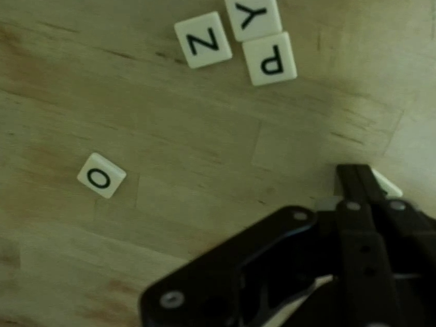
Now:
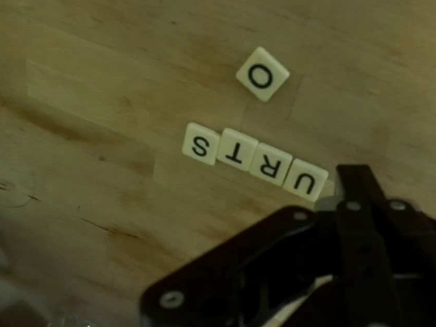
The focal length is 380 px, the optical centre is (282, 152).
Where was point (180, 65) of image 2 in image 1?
[25, 169]
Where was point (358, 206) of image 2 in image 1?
on the gripper
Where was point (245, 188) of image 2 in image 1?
[111, 271]
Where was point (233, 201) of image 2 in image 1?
[102, 284]
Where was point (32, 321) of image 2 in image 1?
out of view
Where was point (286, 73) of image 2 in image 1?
[123, 174]
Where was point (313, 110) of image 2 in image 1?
[155, 202]
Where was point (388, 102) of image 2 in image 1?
[217, 193]
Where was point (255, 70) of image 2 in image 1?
[93, 174]
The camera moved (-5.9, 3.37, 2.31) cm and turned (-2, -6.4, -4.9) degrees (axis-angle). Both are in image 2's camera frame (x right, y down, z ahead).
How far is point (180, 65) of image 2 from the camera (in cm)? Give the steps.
Same point in image 1: (25, 169)
Lens distortion: small
Without the rotation = (25, 169) rotated by (2, 6.4, 4.9) degrees = (83, 136)
Disparity in x = 83 - 180 = -97 px
Pixels from centre = 83 - 282 = -199 px
Depth = (focal length × move right - pixels from centre × move ahead) / disparity = (380 × (-5.9) - (-199) × 2.31) / (-97) = (-2242 - (-459.69)) / (-97) = -1782.31 / (-97) = 18.4 cm
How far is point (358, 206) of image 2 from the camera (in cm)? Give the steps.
Same point in image 1: it moves with the camera, so can't triangulate
Depth ≈ 12.8 cm
